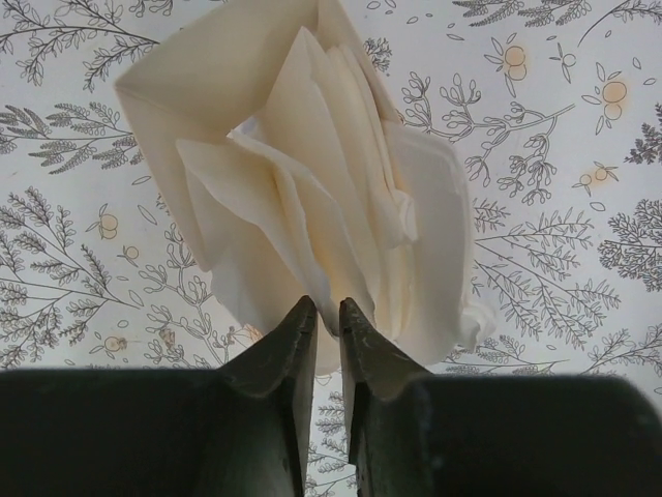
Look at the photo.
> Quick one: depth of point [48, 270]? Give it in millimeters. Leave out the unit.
223
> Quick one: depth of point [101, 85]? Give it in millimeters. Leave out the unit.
209
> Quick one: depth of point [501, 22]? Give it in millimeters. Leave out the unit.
208
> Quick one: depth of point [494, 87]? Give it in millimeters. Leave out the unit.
213
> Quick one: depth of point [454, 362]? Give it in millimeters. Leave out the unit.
234
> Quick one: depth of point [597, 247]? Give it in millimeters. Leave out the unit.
226
